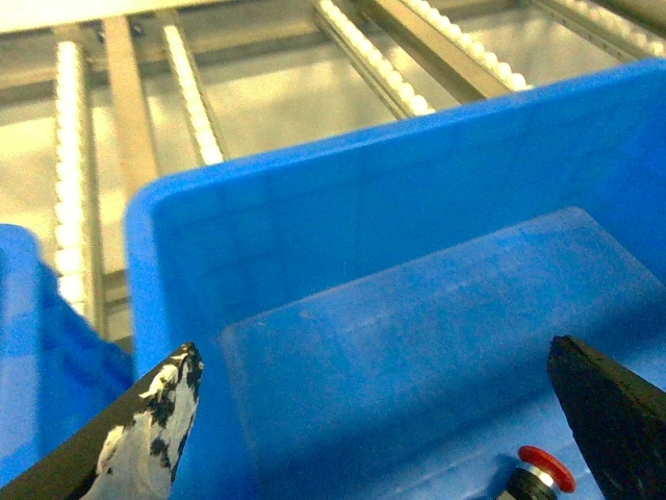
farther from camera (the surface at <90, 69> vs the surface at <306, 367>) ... the surface at <90, 69>
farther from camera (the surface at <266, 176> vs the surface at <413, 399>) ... the surface at <413, 399>
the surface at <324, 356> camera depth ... 35.1 cm
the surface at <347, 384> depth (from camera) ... 34.0 cm
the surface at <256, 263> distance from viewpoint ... 31.1 cm
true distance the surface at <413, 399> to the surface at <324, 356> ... 7.9 cm
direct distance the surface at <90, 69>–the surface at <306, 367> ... 64.3 cm
